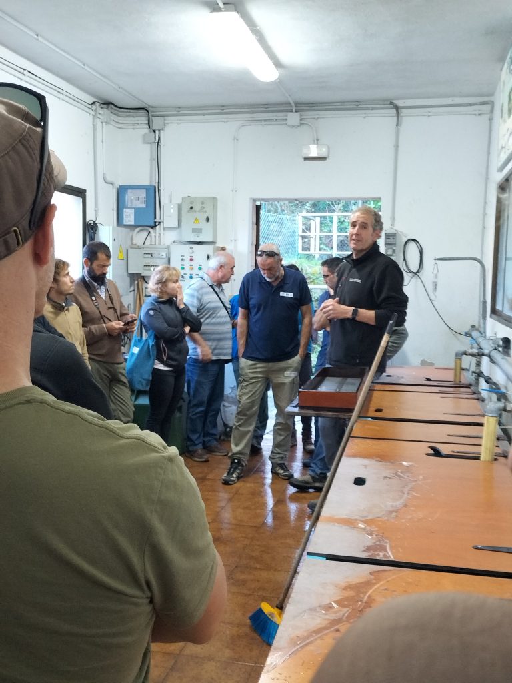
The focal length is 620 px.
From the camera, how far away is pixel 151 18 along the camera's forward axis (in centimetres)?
404

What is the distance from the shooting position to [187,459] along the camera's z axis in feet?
15.5

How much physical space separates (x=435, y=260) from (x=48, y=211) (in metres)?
5.56

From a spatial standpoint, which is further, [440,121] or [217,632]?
[440,121]

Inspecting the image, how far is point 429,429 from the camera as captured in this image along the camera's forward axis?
2.51m

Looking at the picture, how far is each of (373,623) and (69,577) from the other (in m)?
0.44

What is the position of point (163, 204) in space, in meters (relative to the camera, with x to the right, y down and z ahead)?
(-0.95, -1.42, 6.43)

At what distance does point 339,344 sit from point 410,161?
3.04m

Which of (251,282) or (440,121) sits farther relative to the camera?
(440,121)

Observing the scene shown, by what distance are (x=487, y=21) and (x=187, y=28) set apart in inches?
77.2

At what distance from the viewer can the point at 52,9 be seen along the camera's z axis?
3.95 meters

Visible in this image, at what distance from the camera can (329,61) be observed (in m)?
4.84

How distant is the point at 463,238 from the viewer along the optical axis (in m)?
5.81

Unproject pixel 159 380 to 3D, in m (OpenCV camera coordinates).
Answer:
(-0.68, 0.27, 4.38)

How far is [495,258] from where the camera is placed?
191 inches

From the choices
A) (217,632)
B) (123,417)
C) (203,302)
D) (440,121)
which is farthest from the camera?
(440,121)

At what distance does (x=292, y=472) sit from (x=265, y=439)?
1.09 metres

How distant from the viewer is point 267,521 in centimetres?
355

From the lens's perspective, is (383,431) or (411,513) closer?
(411,513)

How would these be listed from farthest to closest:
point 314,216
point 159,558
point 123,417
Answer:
1. point 314,216
2. point 123,417
3. point 159,558

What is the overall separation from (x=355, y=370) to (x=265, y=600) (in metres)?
1.34

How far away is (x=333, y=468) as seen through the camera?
6.56 ft

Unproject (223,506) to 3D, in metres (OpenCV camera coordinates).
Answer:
(-0.20, 1.00, 3.79)
